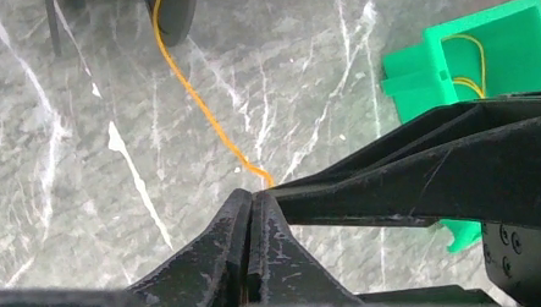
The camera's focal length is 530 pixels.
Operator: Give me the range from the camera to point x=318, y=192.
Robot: 14.4 cm
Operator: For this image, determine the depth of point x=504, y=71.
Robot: 45.8 cm
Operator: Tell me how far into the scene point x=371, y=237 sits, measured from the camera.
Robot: 44.3 cm
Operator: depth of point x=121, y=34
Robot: 37.6 cm
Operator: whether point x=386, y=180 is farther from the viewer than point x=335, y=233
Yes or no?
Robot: no
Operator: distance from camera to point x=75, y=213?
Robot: 36.4 cm
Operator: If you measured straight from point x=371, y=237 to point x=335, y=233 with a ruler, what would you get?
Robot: 3.5 cm
